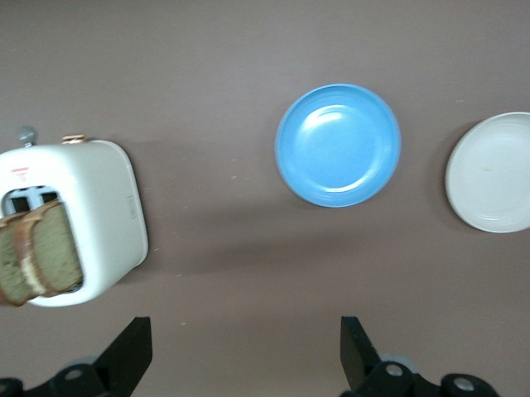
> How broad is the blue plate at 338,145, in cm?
20.2 cm
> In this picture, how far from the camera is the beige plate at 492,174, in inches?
21.1 in
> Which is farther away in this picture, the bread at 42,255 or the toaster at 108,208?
The toaster
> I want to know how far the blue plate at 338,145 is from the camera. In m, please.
0.534 m
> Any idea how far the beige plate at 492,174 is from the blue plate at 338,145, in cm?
26.6 cm
